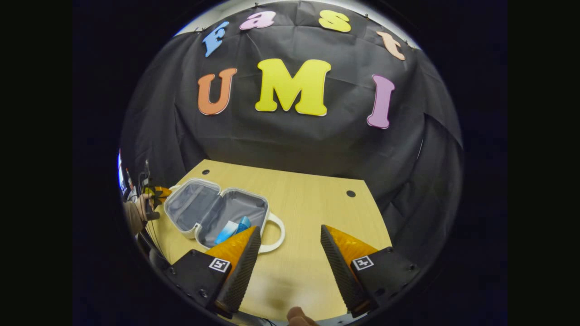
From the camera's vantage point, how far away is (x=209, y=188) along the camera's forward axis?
56.6 centimetres

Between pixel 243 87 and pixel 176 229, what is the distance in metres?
0.795

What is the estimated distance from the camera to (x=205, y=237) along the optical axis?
400 mm

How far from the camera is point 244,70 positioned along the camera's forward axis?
0.553 m

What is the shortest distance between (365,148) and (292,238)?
61.0 cm

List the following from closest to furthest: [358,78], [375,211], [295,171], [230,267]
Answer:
1. [230,267]
2. [358,78]
3. [375,211]
4. [295,171]

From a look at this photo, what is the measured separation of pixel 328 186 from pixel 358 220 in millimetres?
269

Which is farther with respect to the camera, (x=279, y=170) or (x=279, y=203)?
(x=279, y=170)

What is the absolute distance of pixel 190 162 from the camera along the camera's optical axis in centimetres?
100.3

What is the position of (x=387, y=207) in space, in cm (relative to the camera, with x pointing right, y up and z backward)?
(77.5, -27.0, -93.3)

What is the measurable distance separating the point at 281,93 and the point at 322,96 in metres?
0.190

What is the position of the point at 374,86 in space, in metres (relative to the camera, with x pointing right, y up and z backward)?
(0.412, 0.478, -0.477)

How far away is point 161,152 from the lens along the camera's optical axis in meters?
0.762

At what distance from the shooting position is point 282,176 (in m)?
0.802

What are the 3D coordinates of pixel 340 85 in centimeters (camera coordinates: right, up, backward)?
(24.1, 46.2, -51.5)

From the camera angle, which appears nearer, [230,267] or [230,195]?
[230,267]

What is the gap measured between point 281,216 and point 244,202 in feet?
0.505

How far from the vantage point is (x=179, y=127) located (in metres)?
0.831

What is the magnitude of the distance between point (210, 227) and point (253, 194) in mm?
215

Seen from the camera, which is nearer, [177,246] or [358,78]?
[177,246]

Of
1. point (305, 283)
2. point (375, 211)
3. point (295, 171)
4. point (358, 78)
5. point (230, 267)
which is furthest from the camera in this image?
point (295, 171)

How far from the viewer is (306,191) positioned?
0.711 meters

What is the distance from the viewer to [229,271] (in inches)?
2.69
